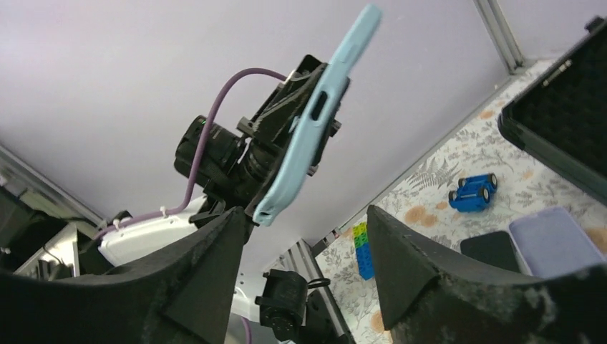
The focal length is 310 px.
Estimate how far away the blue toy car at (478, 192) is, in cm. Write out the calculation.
Actual span ≈ 7.7 cm
Endpoints: (449, 197), (495, 190)
Span in the image = √((495 - 449)² + (197 - 190)²) = 47 px
Depth = focal length × actual span / span in the image = 310 × 7.7 / 47 = 50.8 cm
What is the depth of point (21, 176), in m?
0.63
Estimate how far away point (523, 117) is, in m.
0.37
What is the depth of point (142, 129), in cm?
67.0
